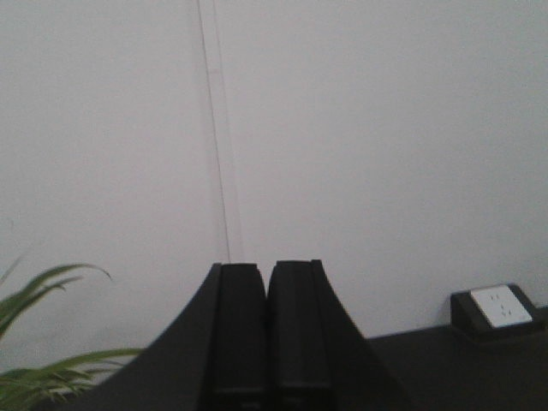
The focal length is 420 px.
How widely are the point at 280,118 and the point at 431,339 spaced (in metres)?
0.531

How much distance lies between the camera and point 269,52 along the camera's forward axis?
2.510 feet

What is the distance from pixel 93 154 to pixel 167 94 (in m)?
0.164

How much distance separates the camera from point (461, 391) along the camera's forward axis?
0.685 meters

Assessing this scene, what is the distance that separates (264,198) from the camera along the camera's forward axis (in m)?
0.790

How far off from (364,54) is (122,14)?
17.22 inches

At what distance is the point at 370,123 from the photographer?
2.661 feet

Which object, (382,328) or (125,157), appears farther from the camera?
(382,328)

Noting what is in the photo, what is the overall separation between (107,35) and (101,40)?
0.52 inches

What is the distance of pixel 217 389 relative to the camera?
75 mm

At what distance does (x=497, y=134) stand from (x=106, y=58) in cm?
76.3

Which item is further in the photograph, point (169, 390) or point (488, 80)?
point (488, 80)

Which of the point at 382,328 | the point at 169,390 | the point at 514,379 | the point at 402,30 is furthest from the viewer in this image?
the point at 382,328

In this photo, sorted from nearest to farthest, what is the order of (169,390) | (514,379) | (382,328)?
(169,390) < (514,379) < (382,328)

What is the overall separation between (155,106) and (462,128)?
597 millimetres

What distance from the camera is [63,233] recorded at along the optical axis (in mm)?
734

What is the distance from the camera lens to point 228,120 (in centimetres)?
76.2

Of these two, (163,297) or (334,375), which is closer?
(334,375)

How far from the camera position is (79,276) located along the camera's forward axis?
73.7 cm

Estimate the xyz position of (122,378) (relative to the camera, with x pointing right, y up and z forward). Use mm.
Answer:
(-24, -32, 70)

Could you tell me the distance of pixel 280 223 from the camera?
80.2 cm

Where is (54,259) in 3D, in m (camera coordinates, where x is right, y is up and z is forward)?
(-0.369, -0.129, 0.737)

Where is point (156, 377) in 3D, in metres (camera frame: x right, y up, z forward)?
(-0.018, -0.032, 0.070)
